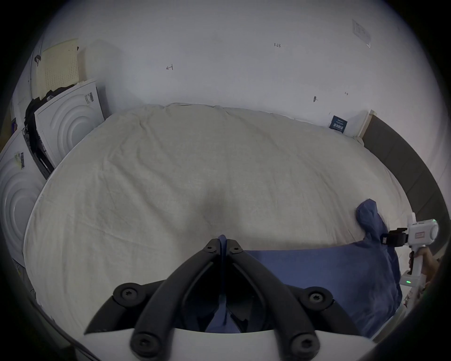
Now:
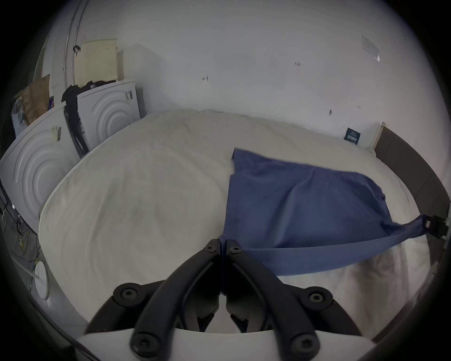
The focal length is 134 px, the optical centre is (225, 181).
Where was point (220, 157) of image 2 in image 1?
[175, 175]
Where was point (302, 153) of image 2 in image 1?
[283, 155]
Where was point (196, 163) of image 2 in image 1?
[145, 190]
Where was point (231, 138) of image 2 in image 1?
[193, 142]
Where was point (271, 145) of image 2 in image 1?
[243, 146]
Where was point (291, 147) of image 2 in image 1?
[269, 148]
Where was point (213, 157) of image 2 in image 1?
[166, 176]
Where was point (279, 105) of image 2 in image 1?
[255, 92]
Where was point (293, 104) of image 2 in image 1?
[272, 91]
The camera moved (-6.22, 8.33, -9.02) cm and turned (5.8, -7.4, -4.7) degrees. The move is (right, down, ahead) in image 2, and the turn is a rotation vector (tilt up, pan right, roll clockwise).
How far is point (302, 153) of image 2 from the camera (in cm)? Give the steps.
Same point in image 1: (283, 155)
Lens distortion: too large to triangulate
Depth by eye ≈ 46.8 cm
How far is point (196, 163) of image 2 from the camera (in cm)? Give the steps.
Same point in image 1: (145, 190)
Lens distortion: too large to triangulate
Depth by eye ≈ 36.6 cm
